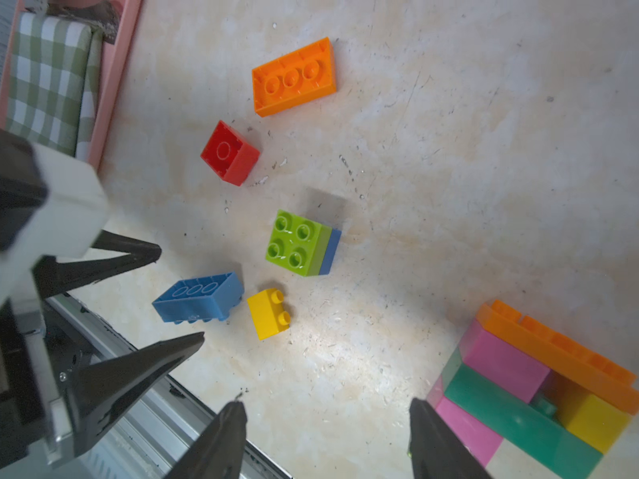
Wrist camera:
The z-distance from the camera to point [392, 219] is 7 inches.
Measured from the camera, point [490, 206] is 6 inches away.
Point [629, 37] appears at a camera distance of 5 inches.
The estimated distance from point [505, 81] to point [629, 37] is 2 inches.
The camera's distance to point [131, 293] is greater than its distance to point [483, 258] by 5 inches.
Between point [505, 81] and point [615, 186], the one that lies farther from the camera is point [505, 81].
